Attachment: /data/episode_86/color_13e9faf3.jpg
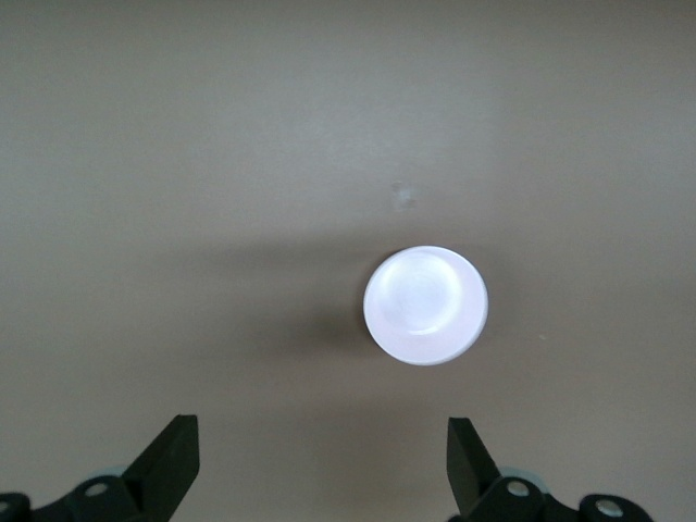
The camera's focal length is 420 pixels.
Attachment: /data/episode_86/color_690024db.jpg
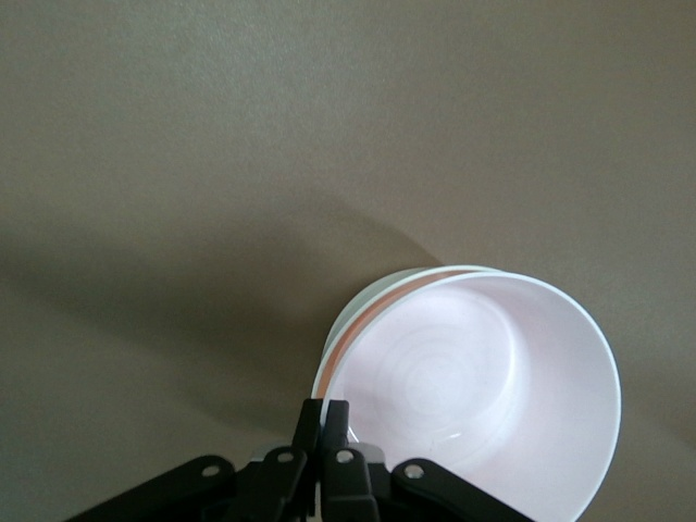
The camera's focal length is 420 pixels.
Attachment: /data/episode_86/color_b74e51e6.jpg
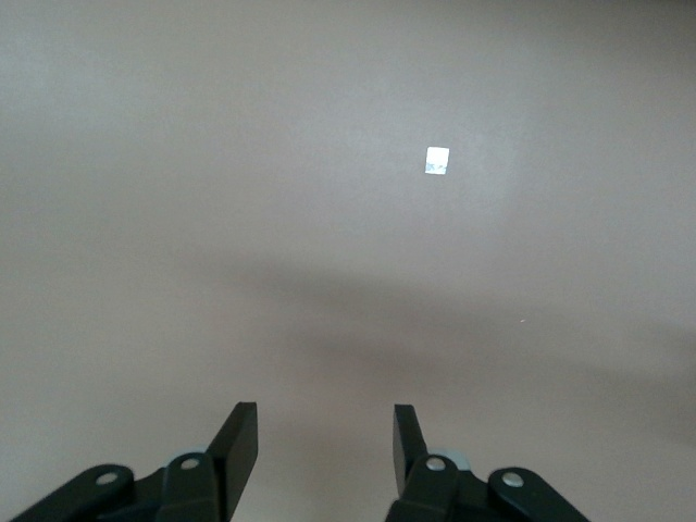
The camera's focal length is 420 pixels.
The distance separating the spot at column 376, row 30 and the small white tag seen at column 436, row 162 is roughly 6.5 in.
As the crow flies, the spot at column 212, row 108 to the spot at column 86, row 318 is 13.5 in.
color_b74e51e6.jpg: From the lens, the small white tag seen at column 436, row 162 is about 19.7 in away.
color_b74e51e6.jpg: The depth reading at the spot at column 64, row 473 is 25.2 in.
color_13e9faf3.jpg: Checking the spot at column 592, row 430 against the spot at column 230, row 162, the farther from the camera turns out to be the spot at column 592, row 430.
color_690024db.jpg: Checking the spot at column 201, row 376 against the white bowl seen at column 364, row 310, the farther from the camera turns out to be the spot at column 201, row 376.
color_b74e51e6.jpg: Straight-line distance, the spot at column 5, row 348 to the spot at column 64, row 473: 8.3 in.
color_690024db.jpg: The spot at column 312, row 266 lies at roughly 7.6 in from the camera.
